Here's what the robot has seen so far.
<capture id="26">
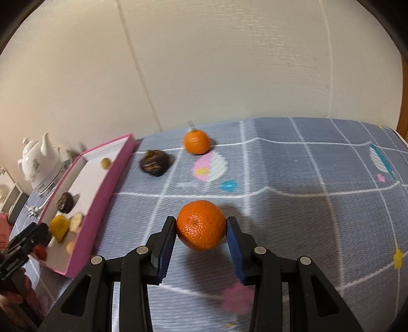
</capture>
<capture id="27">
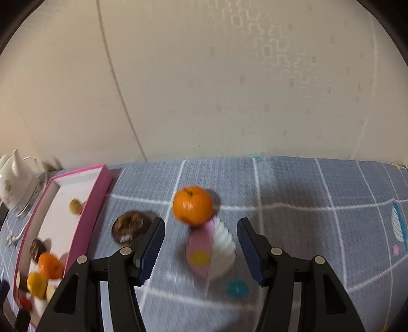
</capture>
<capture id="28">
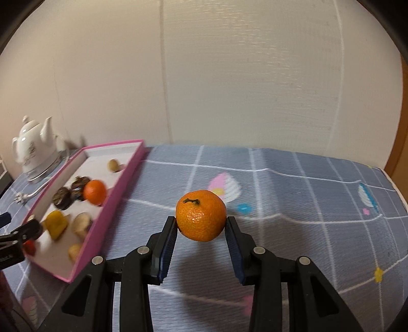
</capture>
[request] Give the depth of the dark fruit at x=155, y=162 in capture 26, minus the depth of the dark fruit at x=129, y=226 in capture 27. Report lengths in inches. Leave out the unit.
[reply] 2.9
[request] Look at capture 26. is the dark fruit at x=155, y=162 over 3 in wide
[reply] No
